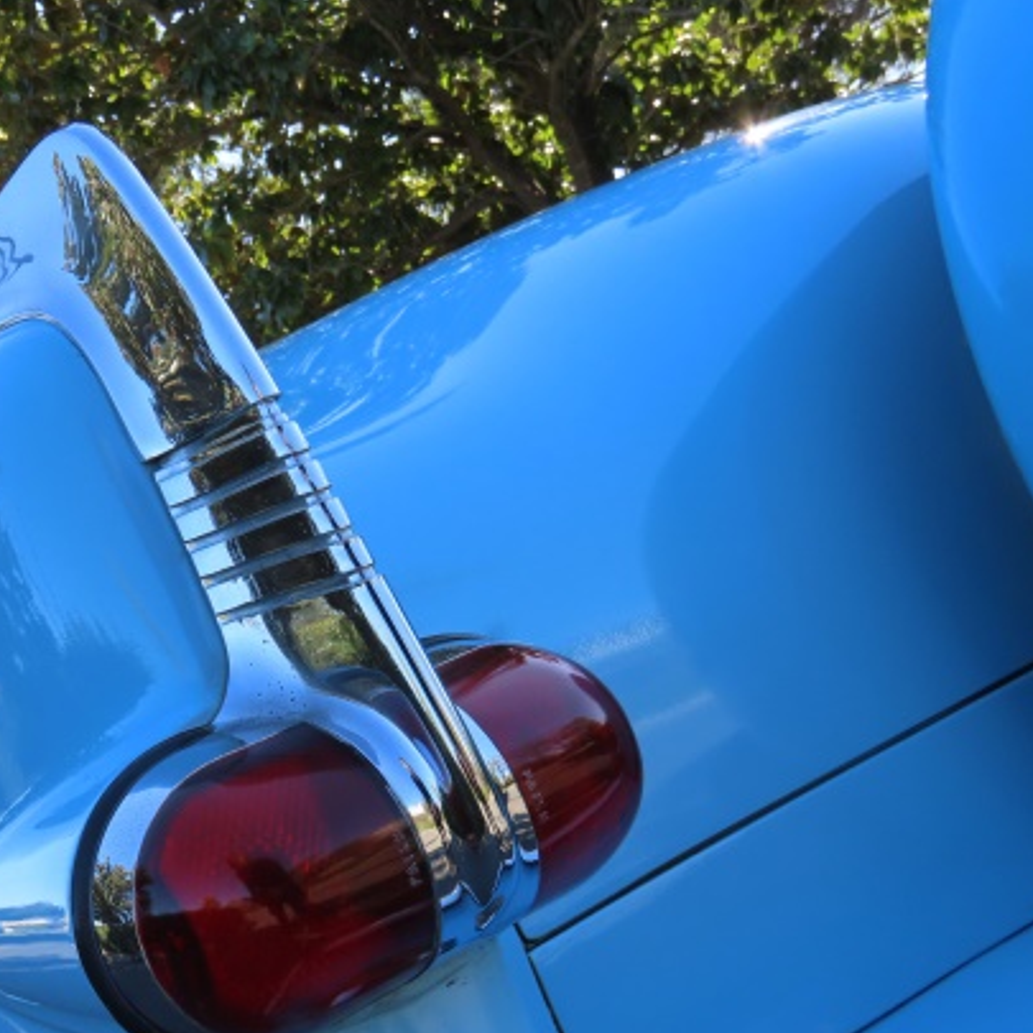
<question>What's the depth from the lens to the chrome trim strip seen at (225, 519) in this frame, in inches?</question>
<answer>The distance between the lens and the chrome trim strip seen at (225, 519) is 37.6 inches.</answer>
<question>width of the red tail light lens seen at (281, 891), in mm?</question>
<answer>To grasp the red tail light lens seen at (281, 891), the gripper must open about 119 millimeters.</answer>
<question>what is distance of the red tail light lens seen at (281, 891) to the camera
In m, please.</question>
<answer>The depth of the red tail light lens seen at (281, 891) is 0.883 meters.</answer>
